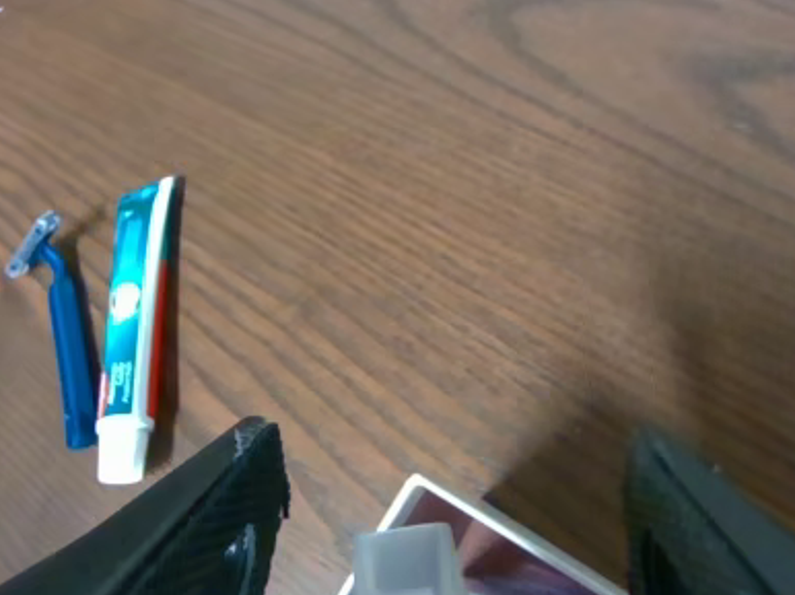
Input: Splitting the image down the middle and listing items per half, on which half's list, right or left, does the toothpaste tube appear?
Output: Left.
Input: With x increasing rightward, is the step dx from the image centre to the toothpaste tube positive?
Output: No.
